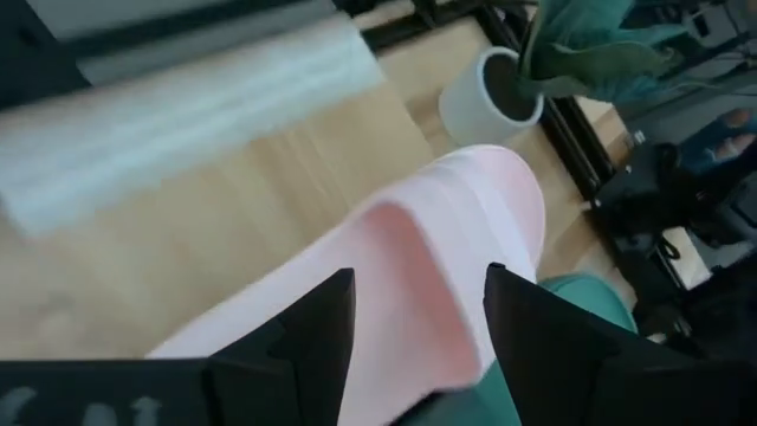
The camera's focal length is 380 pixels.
What side-to-side motion aligns the claw with the pink slide?
Answer: 22 mm right
Would the pink slide remain out ahead of the end effector after it moves 40 mm forward?
Answer: yep
